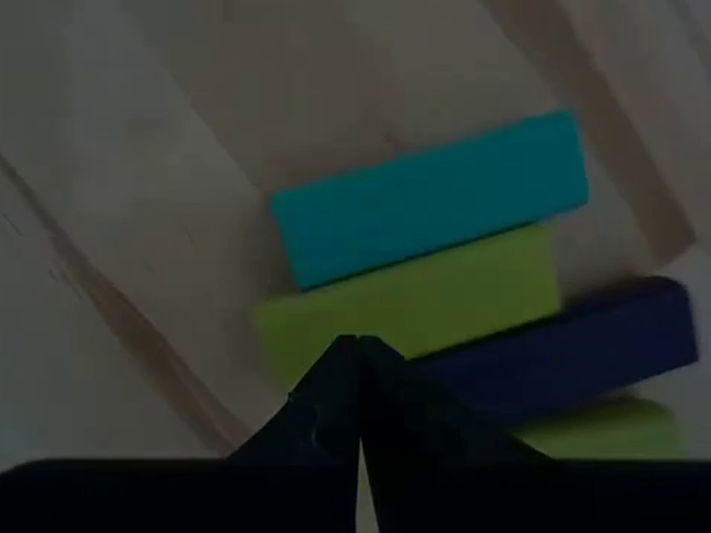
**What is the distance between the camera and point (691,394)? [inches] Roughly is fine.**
That's 6 in.

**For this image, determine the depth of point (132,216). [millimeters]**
123 mm, roughly.

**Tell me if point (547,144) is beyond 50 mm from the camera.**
Yes.

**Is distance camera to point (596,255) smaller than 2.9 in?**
No.

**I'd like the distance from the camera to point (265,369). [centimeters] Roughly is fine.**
Approximately 13 cm.

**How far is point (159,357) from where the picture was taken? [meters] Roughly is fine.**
0.13 m or so.

